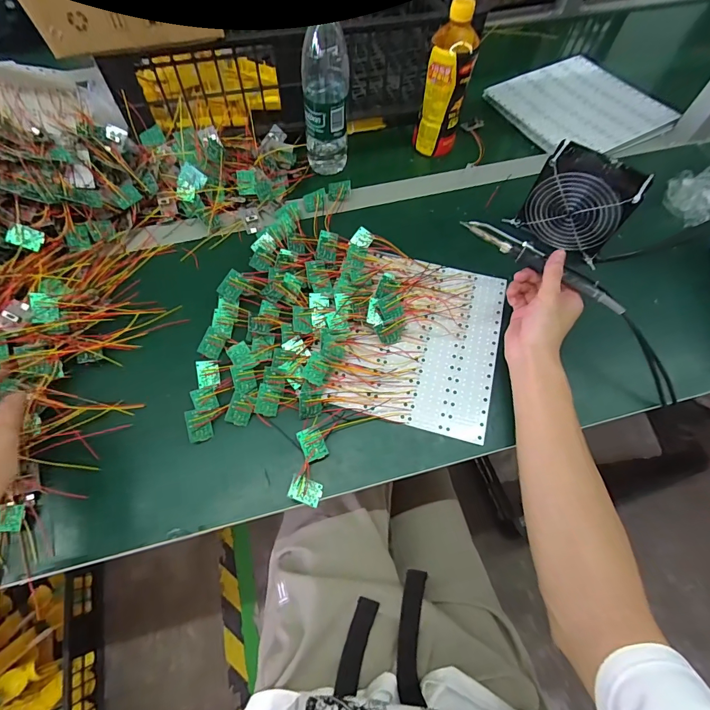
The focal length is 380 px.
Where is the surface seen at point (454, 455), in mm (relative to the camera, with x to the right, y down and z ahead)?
(116, 117, 445)

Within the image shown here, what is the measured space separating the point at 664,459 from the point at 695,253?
93.1 centimetres

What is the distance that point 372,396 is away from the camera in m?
0.464

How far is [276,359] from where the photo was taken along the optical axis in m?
0.463

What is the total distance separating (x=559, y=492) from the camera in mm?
380

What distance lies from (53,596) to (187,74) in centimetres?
119.0

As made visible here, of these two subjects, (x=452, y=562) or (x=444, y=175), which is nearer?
(x=452, y=562)

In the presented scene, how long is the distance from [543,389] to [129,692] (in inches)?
46.15

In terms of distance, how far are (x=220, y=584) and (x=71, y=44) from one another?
111.9cm

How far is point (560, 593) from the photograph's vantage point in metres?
0.356

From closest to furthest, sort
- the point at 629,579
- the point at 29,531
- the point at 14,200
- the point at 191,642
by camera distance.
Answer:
the point at 629,579 < the point at 29,531 < the point at 14,200 < the point at 191,642

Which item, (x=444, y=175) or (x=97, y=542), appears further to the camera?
(x=444, y=175)

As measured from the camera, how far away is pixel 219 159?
1.859ft

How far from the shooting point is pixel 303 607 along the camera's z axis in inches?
17.09

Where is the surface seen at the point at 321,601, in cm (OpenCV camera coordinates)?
(-3.9, 28.4, 43.3)

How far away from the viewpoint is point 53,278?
490mm

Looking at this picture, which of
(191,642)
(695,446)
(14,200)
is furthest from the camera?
(695,446)

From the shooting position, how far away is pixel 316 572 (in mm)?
457

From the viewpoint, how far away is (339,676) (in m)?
0.410

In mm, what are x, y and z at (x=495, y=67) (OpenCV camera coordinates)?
(337, -692, 942)

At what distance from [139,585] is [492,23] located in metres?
1.604

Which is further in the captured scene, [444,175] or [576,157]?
[444,175]

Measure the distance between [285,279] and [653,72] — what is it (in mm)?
1088
